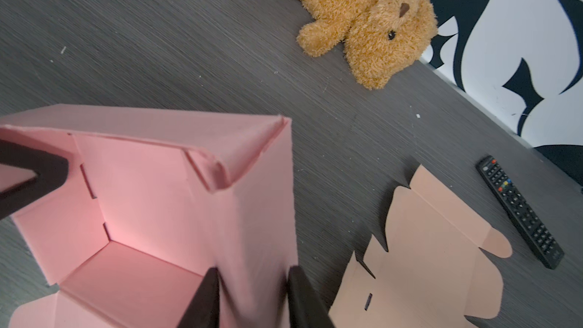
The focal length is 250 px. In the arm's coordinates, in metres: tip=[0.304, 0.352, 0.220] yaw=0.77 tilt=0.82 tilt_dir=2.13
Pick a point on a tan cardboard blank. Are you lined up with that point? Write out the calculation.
Tan cardboard blank: pixel (437, 281)
Going straight down, the gripper lands at: (252, 278)
Gap right in the picture ≈ 0.317 m
Gap up in the picture ≈ -0.050 m
Picture right, in the arm's axes = (cos(yaw), sin(yaw)) = (cos(0.77), sin(0.77)) = (0.718, 0.696)
Picture up, in the arm's axes = (-sin(yaw), cos(yaw)) = (-0.696, 0.718)
Move = gap right × picture right + gap up × picture up = 0.317 × (0.718, 0.696) + (-0.050) × (-0.696, 0.718) = (0.262, 0.185) m
Goal = tip + move = (0.304, 0.352) + (0.262, 0.185) = (0.566, 0.537) m
Length of the move = √(0.262² + 0.185²) = 0.321 m
Lined up (within 0.02 m)? 0.321 ≥ 0.02, so no
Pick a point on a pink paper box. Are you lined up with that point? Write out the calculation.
Pink paper box: pixel (136, 252)
Going straight down, the gripper lands at: (252, 278)
Gap right in the picture ≈ -0.060 m
Gap up in the picture ≈ 0.003 m
Picture right, in the arm's axes = (cos(yaw), sin(yaw)) = (cos(0.77), sin(0.77)) = (0.718, 0.696)
Picture up, in the arm's axes = (-sin(yaw), cos(yaw)) = (-0.696, 0.718)
Move = gap right × picture right + gap up × picture up = -0.060 × (0.718, 0.696) + 0.003 × (-0.696, 0.718) = (-0.045, -0.040) m
Goal = tip + move = (0.304, 0.352) + (-0.045, -0.040) = (0.259, 0.312) m
Length of the move = √((-0.045)² + (-0.040)²) = 0.060 m
Lined up (within 0.02 m)? 0.060 ≥ 0.02, so no
